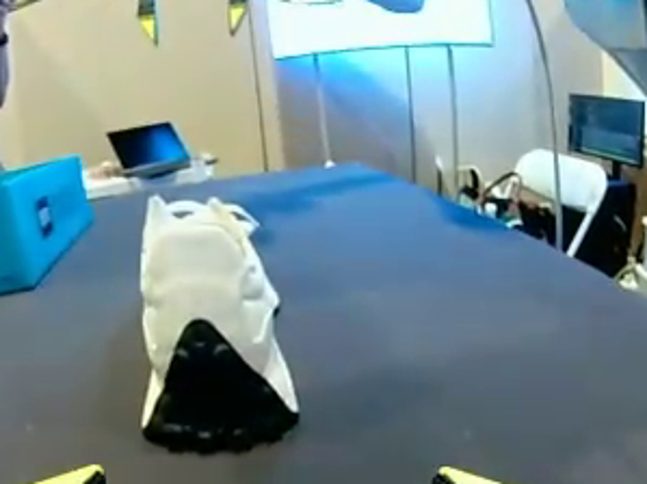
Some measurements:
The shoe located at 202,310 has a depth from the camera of 20.9 cm.
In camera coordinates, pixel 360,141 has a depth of 242.6 cm.
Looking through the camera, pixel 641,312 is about 35.3 cm away.
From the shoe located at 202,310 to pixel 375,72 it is 233.7 cm.
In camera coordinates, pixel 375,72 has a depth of 232.1 cm.
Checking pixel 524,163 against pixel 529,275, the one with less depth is pixel 529,275.
